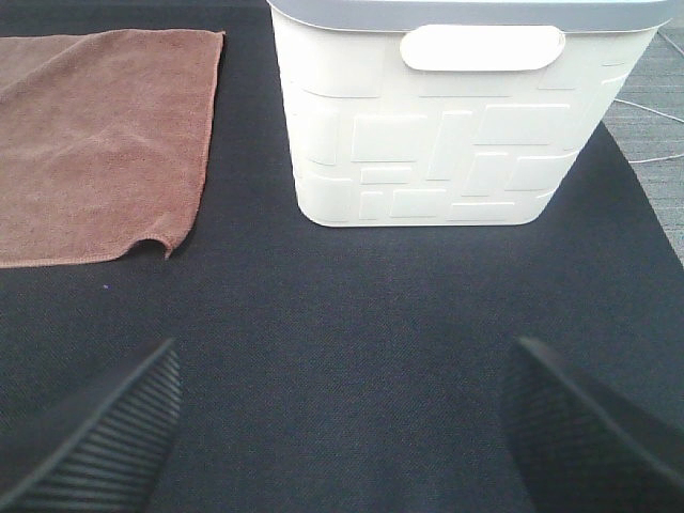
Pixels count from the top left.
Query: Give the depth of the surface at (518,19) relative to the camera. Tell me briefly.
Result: 28.9 cm or so.
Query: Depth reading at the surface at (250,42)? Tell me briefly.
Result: Looks like 62.0 cm.
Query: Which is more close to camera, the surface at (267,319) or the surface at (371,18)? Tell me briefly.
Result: Going with the surface at (371,18).
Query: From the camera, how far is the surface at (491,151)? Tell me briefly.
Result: The camera is 37.7 cm from the surface at (491,151).
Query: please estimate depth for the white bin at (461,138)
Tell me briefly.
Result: It's about 36.5 cm away.
